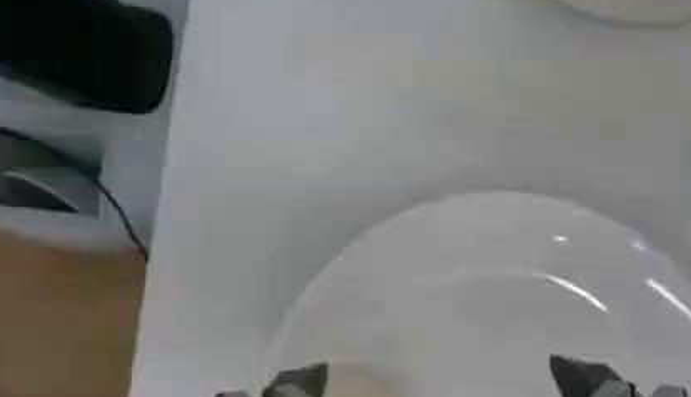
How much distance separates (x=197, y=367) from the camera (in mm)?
352

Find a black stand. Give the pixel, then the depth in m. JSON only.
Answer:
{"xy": [30, 19], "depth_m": 0.759}

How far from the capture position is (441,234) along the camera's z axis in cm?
33.6

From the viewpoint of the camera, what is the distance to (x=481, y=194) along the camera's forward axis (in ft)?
1.090

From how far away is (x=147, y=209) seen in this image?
2.903 ft

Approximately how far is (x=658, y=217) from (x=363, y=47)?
9.22 inches

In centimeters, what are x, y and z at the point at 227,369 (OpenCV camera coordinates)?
(-7.4, 10.9, 35.0)

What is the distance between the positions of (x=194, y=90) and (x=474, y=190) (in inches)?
7.82

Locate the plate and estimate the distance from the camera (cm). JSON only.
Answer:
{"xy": [511, 294], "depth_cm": 33.8}

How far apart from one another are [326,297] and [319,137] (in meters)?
0.109

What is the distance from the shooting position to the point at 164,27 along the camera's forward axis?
922 mm

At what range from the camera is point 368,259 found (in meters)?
0.333

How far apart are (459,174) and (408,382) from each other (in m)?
0.141

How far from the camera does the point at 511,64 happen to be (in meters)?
0.374

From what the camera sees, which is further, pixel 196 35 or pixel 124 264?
pixel 124 264

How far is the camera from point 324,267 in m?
0.357

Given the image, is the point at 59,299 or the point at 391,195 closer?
the point at 391,195

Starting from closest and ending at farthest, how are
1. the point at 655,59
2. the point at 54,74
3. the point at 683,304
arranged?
the point at 683,304, the point at 655,59, the point at 54,74

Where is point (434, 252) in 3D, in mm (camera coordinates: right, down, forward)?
(57, 34, 337)
